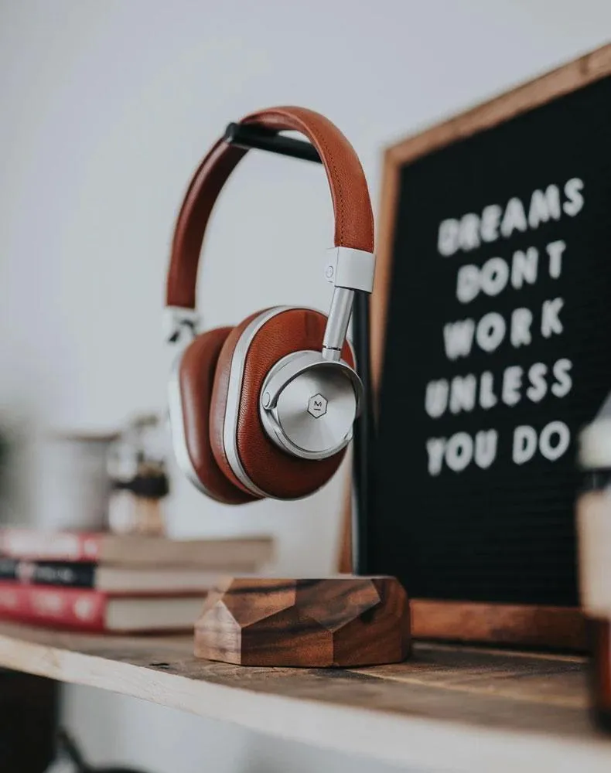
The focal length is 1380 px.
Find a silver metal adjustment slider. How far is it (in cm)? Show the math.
Location: (346, 286)
Opposite edges: (329, 359), (354, 250)
Span in pixels = √((354 − 329)² + (359 − 250)²) = 112 px
Real span ≈ 5.4 cm
Depth = focal length × real span ÷ span in pixels = 1380 × 5.4 ÷ 112 = 66.5 cm
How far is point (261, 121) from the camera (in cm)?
73.6
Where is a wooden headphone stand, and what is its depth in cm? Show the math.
Location: (307, 603)
Opposite edges: (303, 143), (311, 665)
Span in pixels = √((311 − 303)² + (665 − 143)²) = 522 px
Real span ≈ 25.9 cm
Depth = focal length × real span ÷ span in pixels = 1380 × 25.9 ÷ 522 = 68.5 cm
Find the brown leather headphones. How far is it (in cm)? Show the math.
Location: (274, 354)
Opposite edges: (247, 499), (299, 110)
Span in pixels = √((299 − 247)² + (499 − 110)²) = 392 px
Real span ≈ 19.3 cm
Depth = focal length × real span ÷ span in pixels = 1380 × 19.3 ÷ 392 = 67.9 cm
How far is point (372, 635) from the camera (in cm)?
68.6
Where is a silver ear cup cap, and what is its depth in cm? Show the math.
Location: (310, 405)
Opposite edges: (310, 352), (310, 458)
Span in pixels = 458 − 352 = 106 px
Real span ≈ 5.2 cm
Depth = focal length × real span ÷ span in pixels = 1380 × 5.2 ÷ 106 = 67.7 cm
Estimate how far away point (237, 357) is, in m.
0.671
